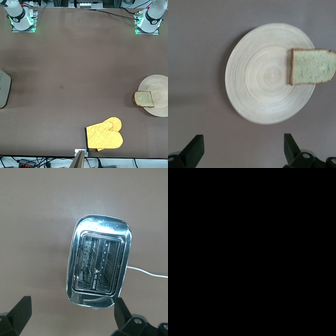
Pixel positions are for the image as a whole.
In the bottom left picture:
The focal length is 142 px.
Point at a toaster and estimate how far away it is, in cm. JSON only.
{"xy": [99, 259], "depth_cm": 37.1}
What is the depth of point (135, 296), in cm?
58.0
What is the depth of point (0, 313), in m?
0.579
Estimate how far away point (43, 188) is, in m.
0.515
